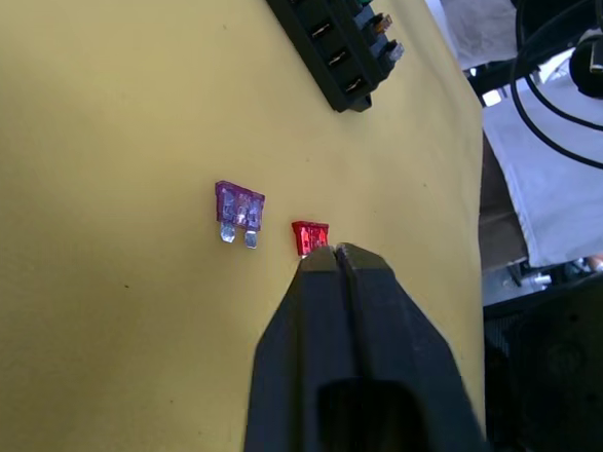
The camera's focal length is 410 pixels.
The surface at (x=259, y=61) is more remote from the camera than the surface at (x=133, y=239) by 7 cm.
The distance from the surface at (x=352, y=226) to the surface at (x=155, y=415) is 12 cm.
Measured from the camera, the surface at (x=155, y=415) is 9 cm away.
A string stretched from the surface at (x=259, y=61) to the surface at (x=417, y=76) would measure 22 cm.
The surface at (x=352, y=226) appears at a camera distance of 18 cm.
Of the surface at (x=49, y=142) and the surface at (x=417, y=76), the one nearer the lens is the surface at (x=49, y=142).
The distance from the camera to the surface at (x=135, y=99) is 12 cm.
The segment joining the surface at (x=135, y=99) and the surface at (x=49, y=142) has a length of 3 cm.
